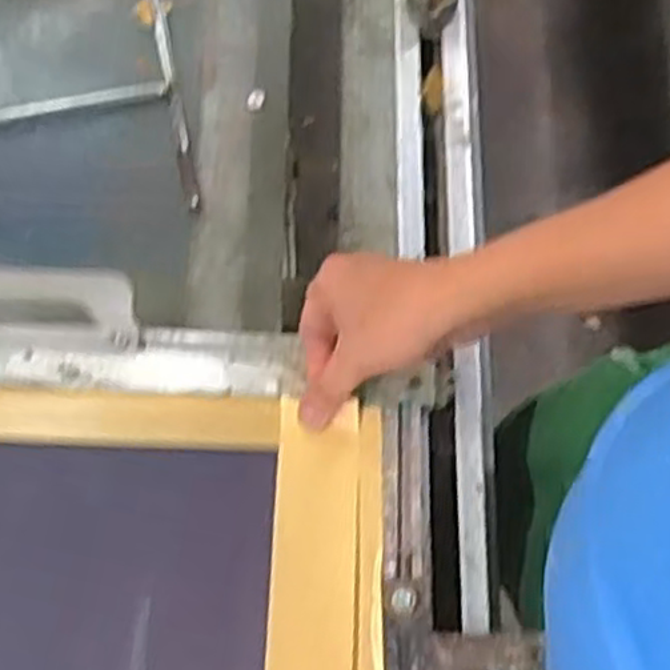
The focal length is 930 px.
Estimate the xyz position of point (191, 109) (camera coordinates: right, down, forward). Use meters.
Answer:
(-0.105, -0.165, 0.667)

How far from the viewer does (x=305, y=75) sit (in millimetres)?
1487

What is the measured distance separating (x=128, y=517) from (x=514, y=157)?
1.201 meters

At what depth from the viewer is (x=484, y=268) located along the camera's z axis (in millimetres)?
471

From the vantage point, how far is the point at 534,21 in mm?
1568

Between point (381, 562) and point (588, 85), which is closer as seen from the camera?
point (381, 562)

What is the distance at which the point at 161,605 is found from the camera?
1.850ft

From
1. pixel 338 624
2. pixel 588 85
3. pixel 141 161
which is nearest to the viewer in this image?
pixel 338 624

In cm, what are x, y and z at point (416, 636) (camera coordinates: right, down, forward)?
(4.4, 16.4, 52.3)

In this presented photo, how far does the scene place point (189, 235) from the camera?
650 millimetres

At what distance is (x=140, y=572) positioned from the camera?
0.569 m

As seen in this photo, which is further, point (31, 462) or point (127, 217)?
point (127, 217)

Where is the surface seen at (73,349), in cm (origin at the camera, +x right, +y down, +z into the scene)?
(-16.3, 0.9, 57.0)

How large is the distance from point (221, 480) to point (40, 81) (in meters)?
0.325

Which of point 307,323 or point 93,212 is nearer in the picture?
point 307,323

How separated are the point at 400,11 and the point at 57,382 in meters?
0.358

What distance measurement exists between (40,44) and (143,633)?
16.64 inches

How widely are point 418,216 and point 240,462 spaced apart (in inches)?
8.09

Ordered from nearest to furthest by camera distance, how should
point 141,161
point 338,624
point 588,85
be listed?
point 338,624 → point 141,161 → point 588,85

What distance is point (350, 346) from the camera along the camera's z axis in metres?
0.509

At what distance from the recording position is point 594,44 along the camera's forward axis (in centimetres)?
156.8

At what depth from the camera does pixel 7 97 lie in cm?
66.9

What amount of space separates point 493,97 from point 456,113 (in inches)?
38.97
